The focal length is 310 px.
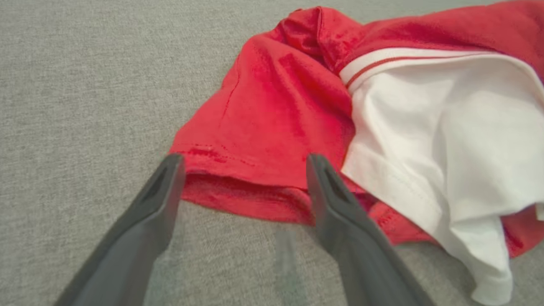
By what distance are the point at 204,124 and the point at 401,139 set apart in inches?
3.87

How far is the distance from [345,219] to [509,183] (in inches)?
3.48

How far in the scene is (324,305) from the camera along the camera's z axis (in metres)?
0.129

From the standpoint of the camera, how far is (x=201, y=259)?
4.90 inches

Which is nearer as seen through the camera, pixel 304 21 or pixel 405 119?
pixel 405 119

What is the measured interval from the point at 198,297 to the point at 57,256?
58 mm

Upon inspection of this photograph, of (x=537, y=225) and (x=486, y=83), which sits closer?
(x=486, y=83)

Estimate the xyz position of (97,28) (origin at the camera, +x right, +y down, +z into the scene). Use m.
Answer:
(-0.122, -0.087, 0.197)

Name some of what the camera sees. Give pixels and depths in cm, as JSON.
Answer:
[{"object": "garment", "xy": [268, 114], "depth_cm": 17.0}]

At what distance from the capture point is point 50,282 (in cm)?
10.4

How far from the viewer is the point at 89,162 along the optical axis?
135 mm

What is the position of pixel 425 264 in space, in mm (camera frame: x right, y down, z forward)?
(73, 53, 153)

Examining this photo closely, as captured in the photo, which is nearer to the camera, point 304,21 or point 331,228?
point 331,228

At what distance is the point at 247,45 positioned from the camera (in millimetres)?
200

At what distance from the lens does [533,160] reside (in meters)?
0.133

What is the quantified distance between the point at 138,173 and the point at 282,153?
0.071 m

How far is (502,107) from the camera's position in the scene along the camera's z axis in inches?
5.74

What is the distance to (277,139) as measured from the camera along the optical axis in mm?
162
